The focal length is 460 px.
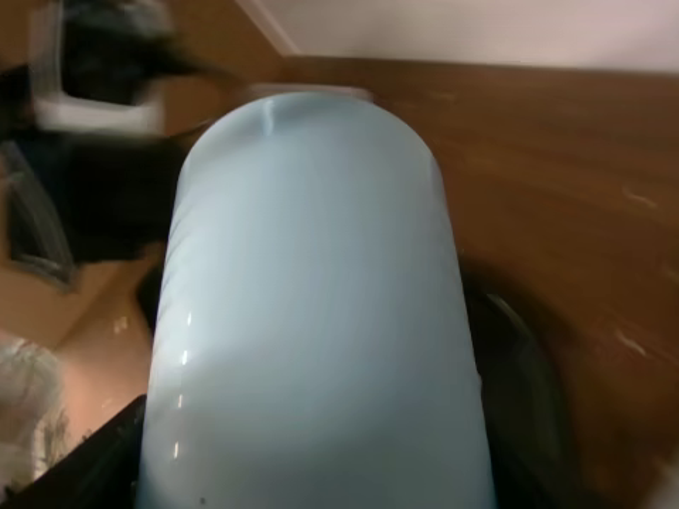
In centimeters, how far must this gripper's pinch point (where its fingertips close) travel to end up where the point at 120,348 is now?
76.0

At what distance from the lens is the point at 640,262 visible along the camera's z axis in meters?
0.374

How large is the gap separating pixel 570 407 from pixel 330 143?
1.085 ft

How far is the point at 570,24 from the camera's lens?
47.9 cm

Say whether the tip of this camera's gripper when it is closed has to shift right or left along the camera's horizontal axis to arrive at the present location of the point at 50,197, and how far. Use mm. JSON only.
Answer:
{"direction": "left", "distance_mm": 131}

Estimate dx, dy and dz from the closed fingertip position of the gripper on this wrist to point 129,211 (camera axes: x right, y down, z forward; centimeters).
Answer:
(-10.7, -5.8, 14.8)

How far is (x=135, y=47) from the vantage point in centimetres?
21.5

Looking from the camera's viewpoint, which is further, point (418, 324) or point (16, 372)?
point (16, 372)

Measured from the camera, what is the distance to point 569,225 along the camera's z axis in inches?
16.67

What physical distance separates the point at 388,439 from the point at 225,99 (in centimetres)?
99.0

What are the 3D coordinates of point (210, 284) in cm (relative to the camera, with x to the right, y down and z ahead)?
(-2.3, 0.5, 8.0)

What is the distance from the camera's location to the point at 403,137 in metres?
0.102

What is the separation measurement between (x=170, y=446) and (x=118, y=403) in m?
0.706

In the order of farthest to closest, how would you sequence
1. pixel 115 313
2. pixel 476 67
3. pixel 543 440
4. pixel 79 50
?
pixel 115 313
pixel 476 67
pixel 543 440
pixel 79 50

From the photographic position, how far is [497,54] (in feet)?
1.918

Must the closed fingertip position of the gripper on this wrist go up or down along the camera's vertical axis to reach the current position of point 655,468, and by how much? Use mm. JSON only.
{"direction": "down", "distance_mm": 99}

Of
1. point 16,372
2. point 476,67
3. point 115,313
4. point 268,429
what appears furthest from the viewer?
point 16,372

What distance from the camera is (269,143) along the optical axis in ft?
0.304

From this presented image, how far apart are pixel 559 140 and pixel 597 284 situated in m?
0.169

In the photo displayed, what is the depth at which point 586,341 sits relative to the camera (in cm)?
36.4

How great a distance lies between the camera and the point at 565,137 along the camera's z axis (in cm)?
47.6

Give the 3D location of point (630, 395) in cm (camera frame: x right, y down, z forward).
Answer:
(19.9, 9.7, 33.0)

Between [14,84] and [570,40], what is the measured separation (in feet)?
1.667

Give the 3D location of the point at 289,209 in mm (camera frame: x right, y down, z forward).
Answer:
(-9, -8, 84)

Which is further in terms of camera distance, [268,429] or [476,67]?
[476,67]

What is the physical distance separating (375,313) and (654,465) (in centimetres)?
32.1

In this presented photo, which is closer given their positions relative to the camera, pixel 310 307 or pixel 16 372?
pixel 310 307
